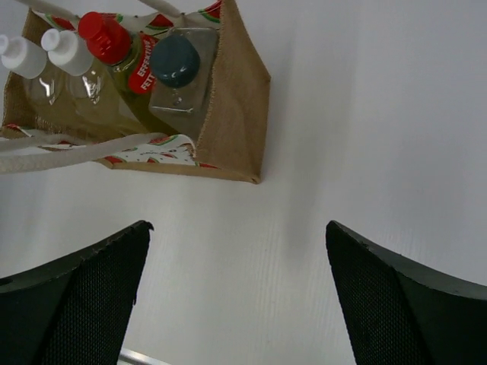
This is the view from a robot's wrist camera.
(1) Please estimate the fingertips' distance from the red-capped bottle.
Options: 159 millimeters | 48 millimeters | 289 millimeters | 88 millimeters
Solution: 159 millimeters
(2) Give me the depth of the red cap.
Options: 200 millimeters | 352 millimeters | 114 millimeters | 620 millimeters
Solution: 200 millimeters
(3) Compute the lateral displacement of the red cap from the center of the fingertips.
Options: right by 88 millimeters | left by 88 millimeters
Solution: left by 88 millimeters
